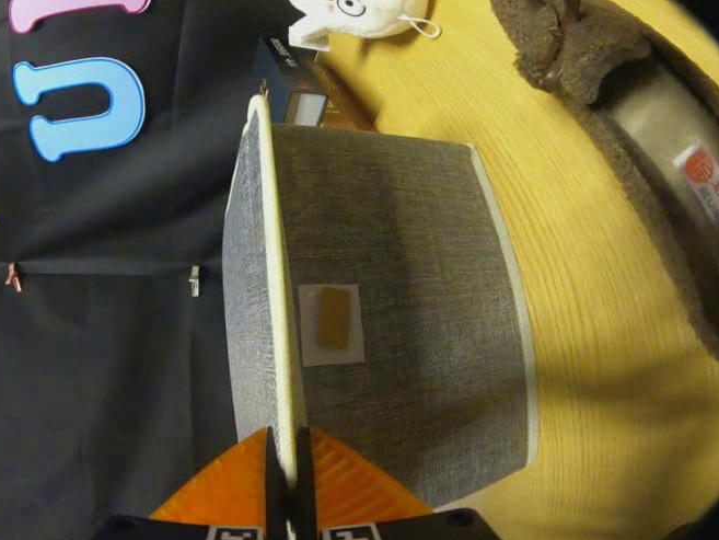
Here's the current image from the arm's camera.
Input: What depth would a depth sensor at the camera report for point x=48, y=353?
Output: Somewhere near 30.3 inches.
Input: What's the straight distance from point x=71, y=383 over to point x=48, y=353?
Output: ~5.6 inches
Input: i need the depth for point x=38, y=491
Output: Depth: 21.1 inches.
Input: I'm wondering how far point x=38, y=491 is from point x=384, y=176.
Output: Roughly 51.8 inches in a straight line.
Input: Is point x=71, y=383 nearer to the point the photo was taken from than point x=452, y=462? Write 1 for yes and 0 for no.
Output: 0
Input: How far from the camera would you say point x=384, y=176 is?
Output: Approximately 8.1 inches.
